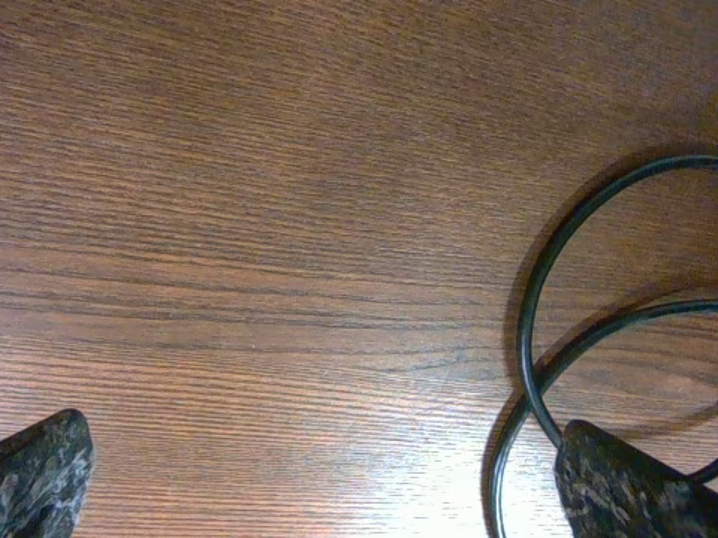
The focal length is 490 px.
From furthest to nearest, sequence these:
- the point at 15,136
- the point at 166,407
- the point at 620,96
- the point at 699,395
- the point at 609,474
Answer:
the point at 699,395, the point at 620,96, the point at 166,407, the point at 15,136, the point at 609,474

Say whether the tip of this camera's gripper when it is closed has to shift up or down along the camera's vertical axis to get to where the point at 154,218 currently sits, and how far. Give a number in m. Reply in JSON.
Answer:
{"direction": "up", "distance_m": 0.050}

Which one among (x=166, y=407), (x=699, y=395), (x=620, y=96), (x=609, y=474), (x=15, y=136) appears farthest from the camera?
(x=699, y=395)

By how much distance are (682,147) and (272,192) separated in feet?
0.537

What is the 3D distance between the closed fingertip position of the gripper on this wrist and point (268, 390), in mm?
81

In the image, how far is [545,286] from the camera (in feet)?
0.635

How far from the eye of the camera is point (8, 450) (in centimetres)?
6.9

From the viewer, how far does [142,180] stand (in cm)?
14.8

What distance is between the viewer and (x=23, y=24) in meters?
0.132

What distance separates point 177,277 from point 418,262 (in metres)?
0.084

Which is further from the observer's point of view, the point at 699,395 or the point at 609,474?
the point at 699,395

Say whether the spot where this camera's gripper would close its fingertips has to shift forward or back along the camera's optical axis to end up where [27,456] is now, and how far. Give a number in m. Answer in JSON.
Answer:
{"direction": "back", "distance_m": 0.023}

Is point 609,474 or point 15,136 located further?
point 15,136

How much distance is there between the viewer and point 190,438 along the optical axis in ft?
0.549

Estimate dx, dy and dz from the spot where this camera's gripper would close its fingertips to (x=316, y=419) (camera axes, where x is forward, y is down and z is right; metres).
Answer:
(0.084, 0.022, -0.010)

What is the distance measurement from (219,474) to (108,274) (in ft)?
0.268

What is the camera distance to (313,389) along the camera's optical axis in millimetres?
176

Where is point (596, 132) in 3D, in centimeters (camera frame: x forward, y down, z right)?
(18.7, -5.2, 8.9)

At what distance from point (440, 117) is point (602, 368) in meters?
0.126

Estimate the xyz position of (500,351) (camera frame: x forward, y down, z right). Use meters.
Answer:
(0.194, 0.033, 0.055)

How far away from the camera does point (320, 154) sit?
0.161 m

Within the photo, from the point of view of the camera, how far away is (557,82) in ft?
0.587

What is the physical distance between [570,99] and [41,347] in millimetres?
202

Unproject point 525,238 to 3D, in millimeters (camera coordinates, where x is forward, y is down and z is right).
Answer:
(187, -12, 63)

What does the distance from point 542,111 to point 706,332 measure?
128mm

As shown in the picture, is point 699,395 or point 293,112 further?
point 699,395

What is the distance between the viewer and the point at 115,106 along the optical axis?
0.466 ft
